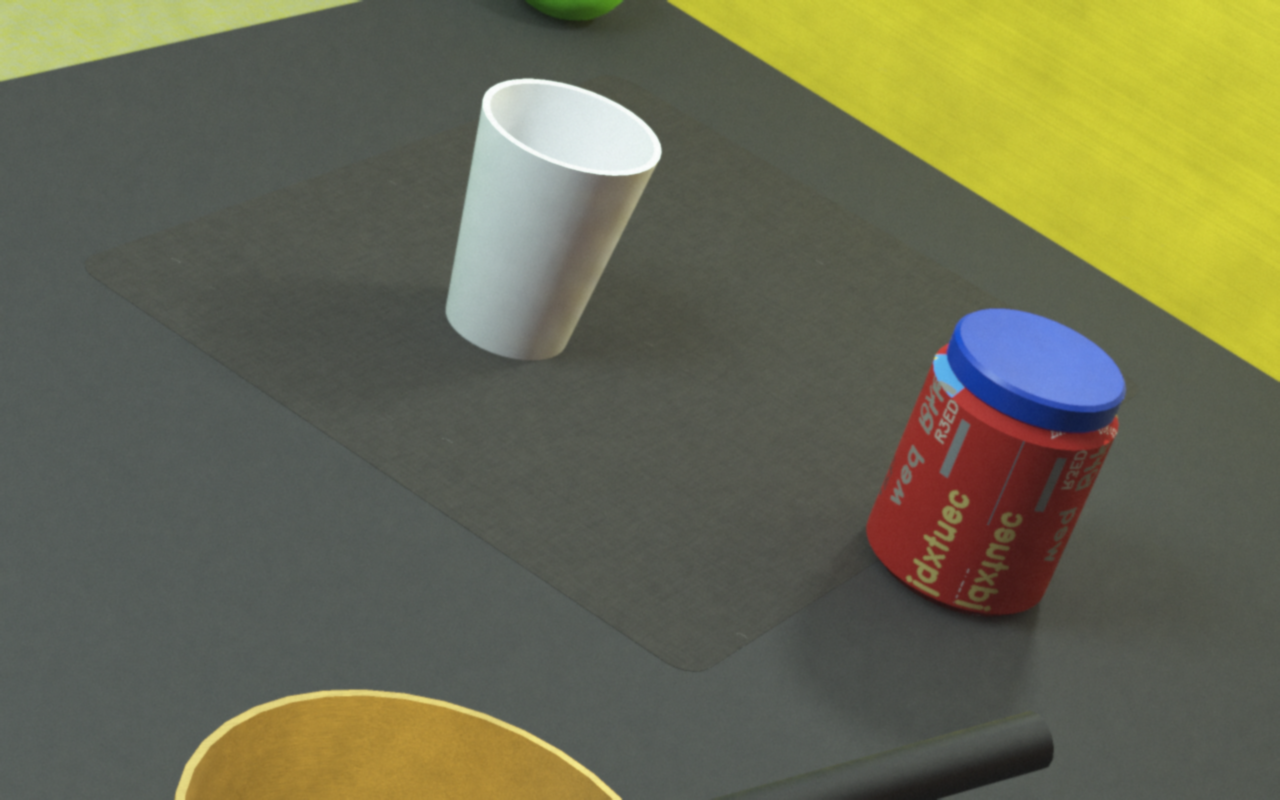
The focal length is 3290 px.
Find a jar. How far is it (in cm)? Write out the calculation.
Position in the image: (996, 463)
Edge pixels: (938, 604), (1055, 322)
Apparent size = sqrt((1055 - 938)^2 + (604 - 322)^2) = 305 px
Physical size ≈ 13.8 cm
Depth = focal length * physical size / apparent size = 3290 * 13.8 / 305 = 148.9 cm
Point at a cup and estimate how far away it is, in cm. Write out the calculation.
Position in the image: (543, 213)
Edge pixels: (466, 338), (589, 92)
Apparent size = sqrt((589 - 466)^2 + (338 - 92)^2) = 275 px
Physical size ≈ 13.1 cm
Depth = focal length * physical size / apparent size = 3290 * 13.1 / 275 = 156.7 cm
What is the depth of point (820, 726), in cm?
137.8
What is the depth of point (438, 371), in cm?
152.7
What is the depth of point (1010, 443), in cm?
143.7
